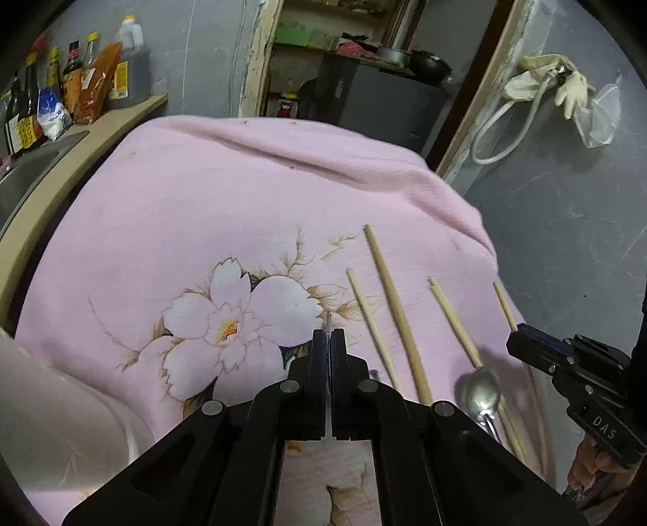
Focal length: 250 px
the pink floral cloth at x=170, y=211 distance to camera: 17.6 cm
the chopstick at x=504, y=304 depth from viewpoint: 20.4 cm
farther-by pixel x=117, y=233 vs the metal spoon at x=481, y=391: 2.4 cm
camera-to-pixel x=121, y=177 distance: 18.3 cm
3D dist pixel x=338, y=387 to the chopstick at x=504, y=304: 21.7 cm
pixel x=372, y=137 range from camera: 102.0 cm
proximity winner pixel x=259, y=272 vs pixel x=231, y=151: Pixel x=259, y=272
